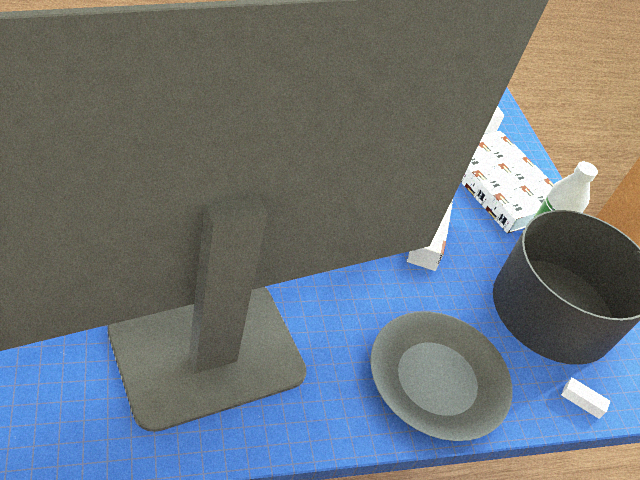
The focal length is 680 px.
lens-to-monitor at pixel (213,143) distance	592 mm
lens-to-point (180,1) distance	2689 mm
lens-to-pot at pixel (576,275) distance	1086 mm
